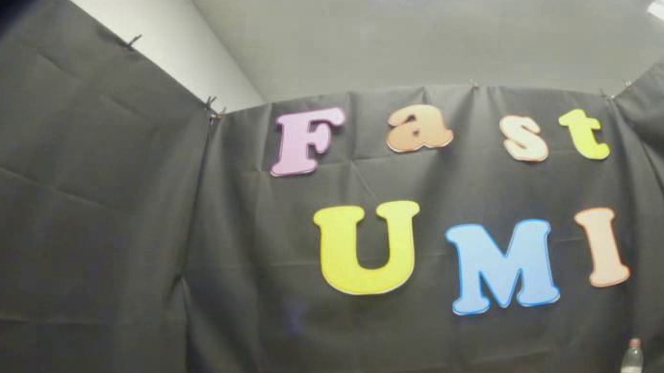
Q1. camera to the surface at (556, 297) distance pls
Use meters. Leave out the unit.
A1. 0.762

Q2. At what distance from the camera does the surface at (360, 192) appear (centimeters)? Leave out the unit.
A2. 108.1

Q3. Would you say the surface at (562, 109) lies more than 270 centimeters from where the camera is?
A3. no

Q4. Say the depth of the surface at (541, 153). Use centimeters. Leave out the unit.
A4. 101.5

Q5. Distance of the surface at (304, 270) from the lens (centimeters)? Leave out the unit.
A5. 98.3

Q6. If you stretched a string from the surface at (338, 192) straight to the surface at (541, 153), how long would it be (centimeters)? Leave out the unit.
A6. 81.8

